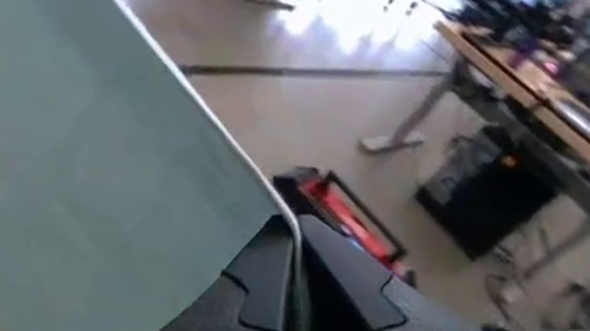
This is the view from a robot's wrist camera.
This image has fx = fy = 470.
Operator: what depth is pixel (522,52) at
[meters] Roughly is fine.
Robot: 2.4 m
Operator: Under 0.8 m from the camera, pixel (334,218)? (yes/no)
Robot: No
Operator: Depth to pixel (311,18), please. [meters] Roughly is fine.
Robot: 3.8 m
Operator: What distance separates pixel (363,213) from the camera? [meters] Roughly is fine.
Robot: 1.4 m
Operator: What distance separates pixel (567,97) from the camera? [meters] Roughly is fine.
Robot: 2.4 m
